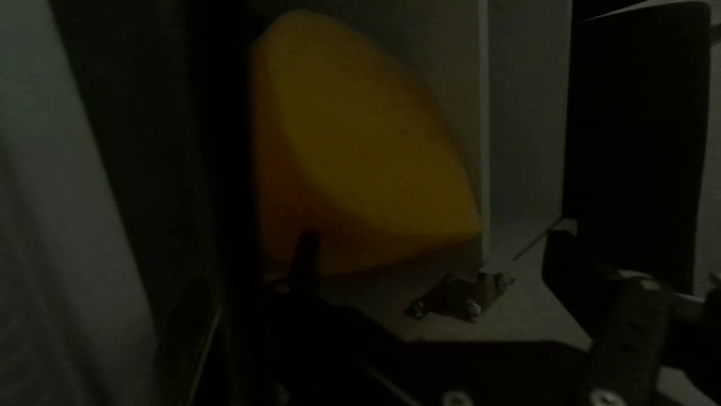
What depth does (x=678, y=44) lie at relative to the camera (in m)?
0.30

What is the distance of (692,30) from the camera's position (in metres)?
0.29

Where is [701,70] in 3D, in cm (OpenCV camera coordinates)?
(24.1, -9.5, 29.4)

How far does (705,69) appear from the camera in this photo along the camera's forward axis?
0.29 m

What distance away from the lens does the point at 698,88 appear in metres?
0.29

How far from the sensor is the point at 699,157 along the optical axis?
0.987 ft

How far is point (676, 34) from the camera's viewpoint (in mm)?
298

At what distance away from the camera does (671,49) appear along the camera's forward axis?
0.984 ft

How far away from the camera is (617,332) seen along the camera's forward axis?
0.09 meters

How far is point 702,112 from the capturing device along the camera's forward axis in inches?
11.67

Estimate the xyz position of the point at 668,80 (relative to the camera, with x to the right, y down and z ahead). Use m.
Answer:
(0.225, -0.091, 0.303)
